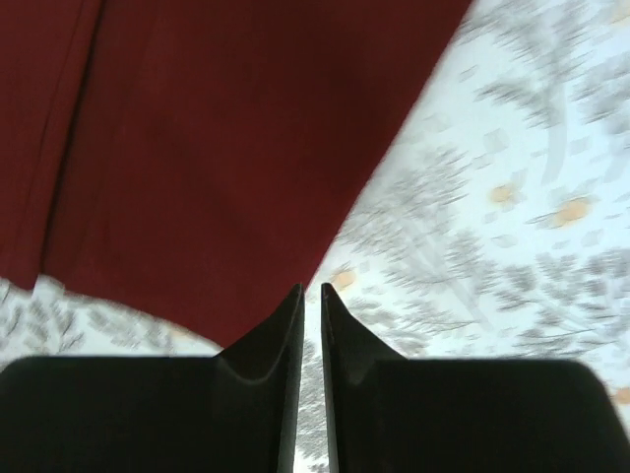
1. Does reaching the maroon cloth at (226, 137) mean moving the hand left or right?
From what I can see, left.
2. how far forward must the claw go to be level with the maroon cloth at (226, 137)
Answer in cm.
Around 7.4cm to go.
